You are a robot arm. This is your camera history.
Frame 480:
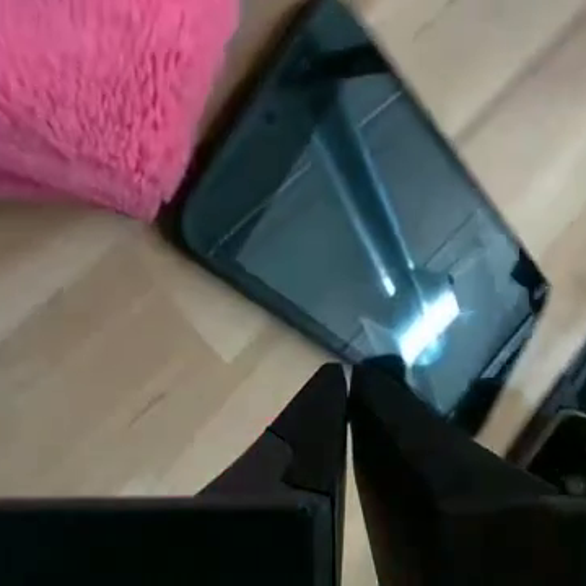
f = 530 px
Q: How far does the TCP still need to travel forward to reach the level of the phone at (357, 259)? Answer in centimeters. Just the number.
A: 6.7
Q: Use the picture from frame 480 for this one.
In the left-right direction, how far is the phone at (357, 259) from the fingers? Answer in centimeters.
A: right by 0.7
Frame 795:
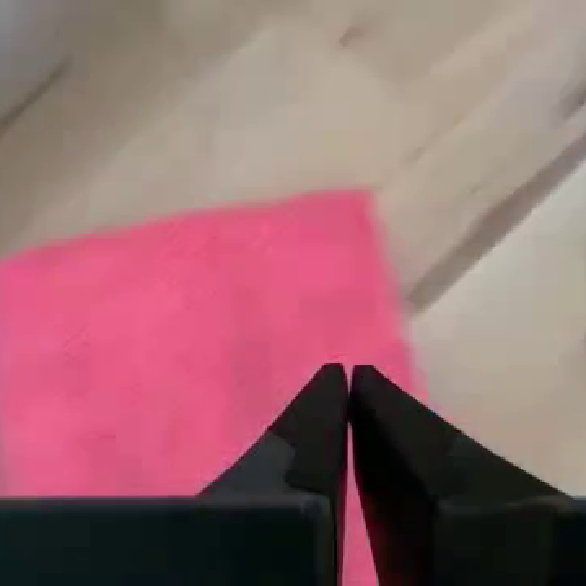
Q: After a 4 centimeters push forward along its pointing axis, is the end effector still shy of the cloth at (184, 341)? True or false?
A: True.
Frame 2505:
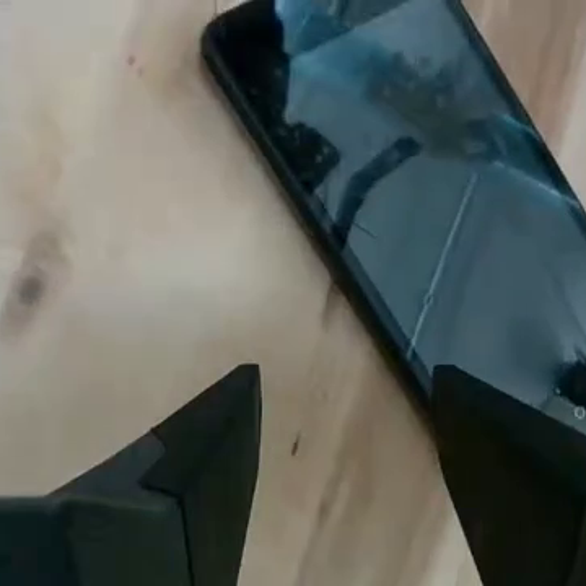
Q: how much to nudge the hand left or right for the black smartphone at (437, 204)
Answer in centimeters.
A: right by 2.9
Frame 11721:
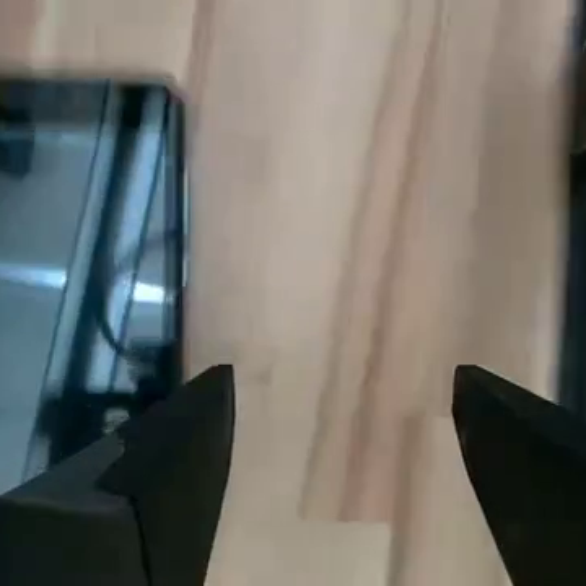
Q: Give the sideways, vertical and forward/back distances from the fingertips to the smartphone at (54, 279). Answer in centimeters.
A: left by 9.1, up by 0.3 and forward by 6.6
